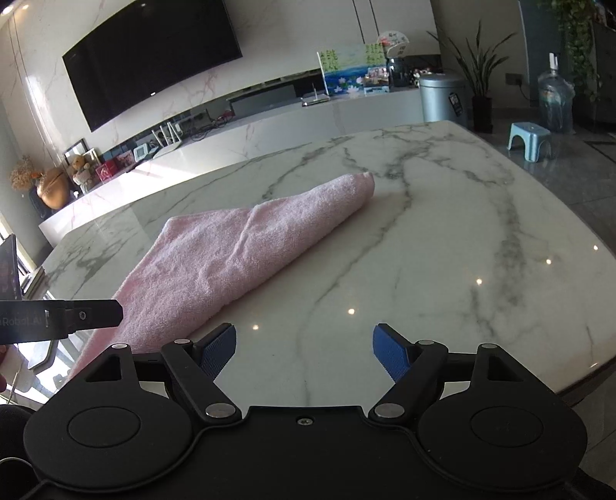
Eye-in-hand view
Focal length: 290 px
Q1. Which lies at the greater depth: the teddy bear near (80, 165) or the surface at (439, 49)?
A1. Farther: the teddy bear near (80, 165)

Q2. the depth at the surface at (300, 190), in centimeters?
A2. 41.2 centimeters, roughly.

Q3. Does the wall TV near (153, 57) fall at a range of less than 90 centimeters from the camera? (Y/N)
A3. N

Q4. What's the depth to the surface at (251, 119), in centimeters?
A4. That's 143.7 centimeters.

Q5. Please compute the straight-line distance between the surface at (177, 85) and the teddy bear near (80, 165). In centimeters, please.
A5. I get 99.8 centimeters.

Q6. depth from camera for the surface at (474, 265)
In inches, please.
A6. The depth is 9.0 inches.

